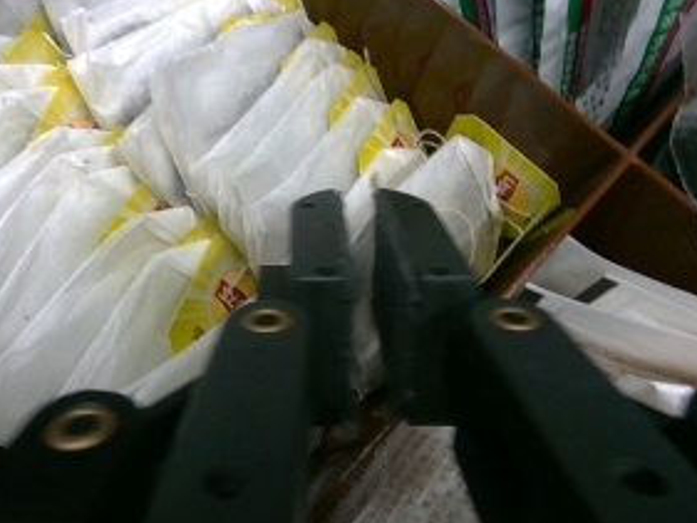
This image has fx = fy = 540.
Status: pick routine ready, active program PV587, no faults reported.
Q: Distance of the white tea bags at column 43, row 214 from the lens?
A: approximately 10.5 cm
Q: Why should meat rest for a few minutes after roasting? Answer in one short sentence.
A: Resting helps the meat keep its juices when it is sliced.
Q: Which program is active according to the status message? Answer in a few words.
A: Program PV587
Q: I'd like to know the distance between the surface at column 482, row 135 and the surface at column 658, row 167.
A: approximately 3.7 cm
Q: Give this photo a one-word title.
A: Teabags
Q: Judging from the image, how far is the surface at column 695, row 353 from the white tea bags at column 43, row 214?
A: approximately 12.4 cm
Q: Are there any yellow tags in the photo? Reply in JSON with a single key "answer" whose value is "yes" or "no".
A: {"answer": "yes"}
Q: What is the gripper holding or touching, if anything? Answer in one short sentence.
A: The gripper's fingers are closing around a white tea bag.
